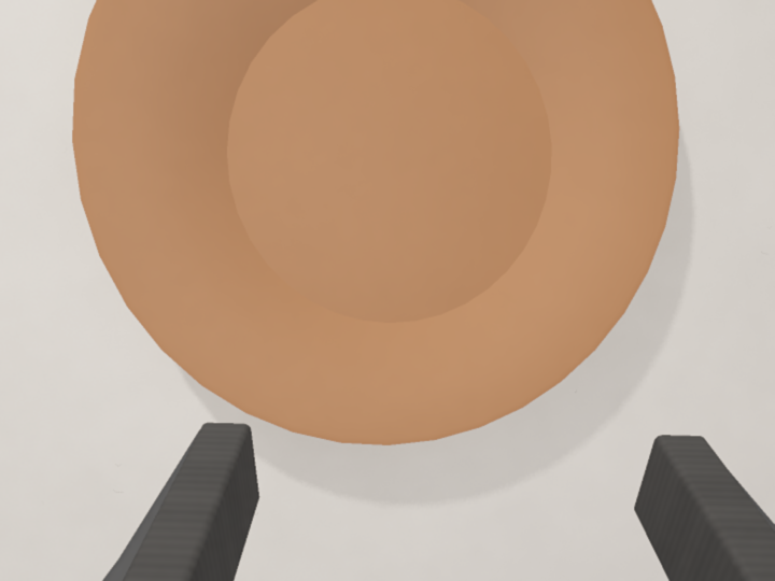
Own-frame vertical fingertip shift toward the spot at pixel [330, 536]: down
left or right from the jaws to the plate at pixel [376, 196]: left
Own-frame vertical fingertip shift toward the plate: up
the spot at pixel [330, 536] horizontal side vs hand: left
